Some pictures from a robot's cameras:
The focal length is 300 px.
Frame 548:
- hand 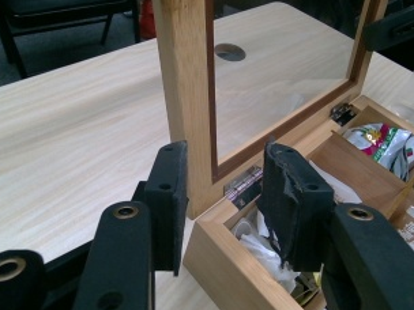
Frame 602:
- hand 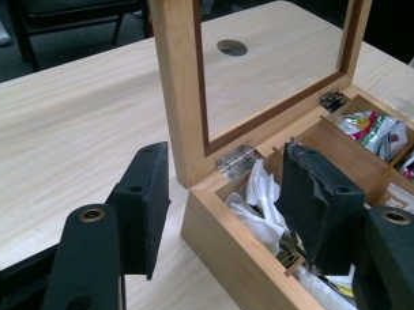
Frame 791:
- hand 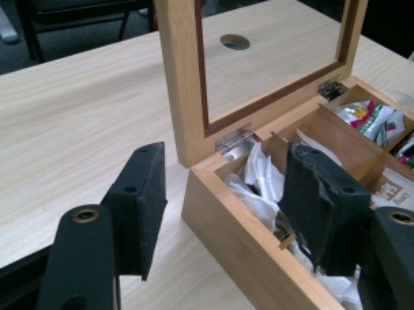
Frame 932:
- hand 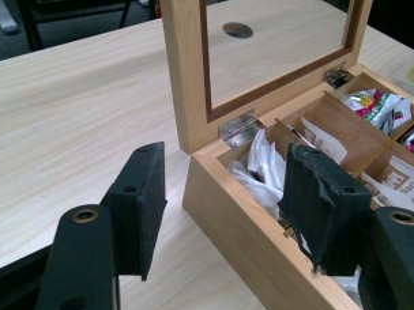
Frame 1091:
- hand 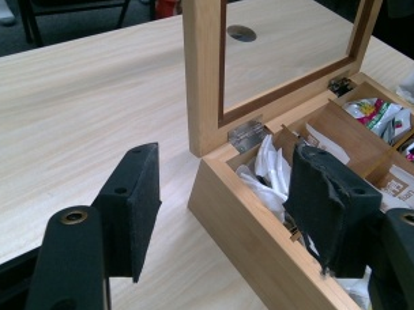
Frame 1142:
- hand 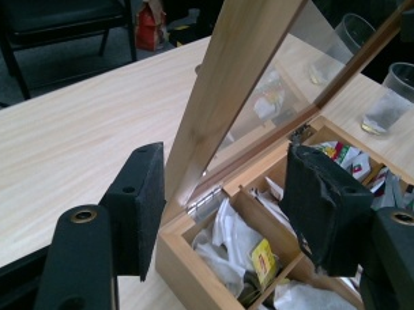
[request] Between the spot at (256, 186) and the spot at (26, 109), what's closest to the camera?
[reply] the spot at (256, 186)
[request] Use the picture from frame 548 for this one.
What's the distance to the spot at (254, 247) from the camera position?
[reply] 7.0 inches
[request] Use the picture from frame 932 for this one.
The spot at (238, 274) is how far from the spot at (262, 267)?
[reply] 1.5 inches
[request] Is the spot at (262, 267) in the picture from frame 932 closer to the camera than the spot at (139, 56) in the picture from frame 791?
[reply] yes
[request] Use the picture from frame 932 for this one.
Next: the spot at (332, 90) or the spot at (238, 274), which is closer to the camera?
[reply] the spot at (238, 274)
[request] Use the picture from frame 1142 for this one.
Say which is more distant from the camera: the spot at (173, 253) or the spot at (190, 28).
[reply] the spot at (190, 28)
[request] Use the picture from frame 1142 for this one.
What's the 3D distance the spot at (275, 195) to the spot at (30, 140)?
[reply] 11.1 inches
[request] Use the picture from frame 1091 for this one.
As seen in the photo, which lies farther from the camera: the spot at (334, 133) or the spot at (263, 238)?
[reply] the spot at (334, 133)
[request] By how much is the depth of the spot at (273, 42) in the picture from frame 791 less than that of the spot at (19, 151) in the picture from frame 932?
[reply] 1.4 inches
